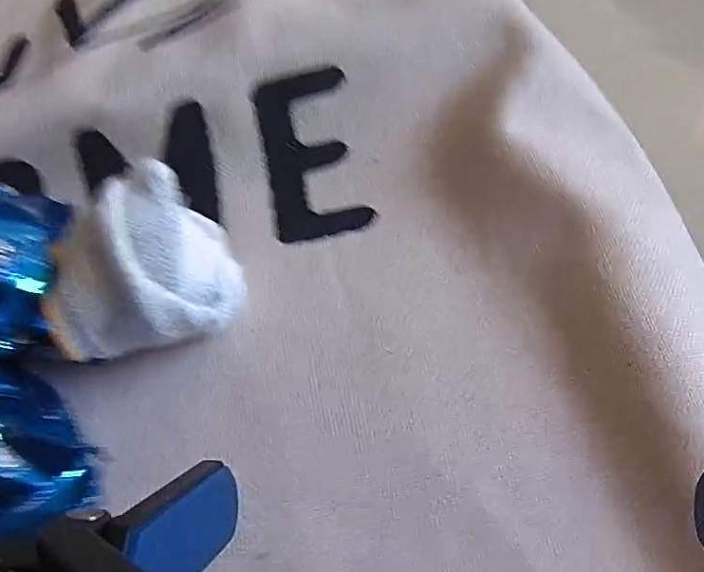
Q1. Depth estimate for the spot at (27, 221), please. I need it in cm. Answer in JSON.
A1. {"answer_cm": 25.7}

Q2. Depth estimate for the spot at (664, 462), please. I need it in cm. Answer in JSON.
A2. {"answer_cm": 21.2}

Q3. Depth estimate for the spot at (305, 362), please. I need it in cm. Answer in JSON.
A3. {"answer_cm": 25.8}

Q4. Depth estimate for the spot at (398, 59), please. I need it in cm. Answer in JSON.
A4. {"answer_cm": 30.7}

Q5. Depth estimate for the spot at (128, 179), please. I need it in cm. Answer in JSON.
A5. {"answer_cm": 24.7}

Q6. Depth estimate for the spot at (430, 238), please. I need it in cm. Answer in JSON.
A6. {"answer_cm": 28.0}

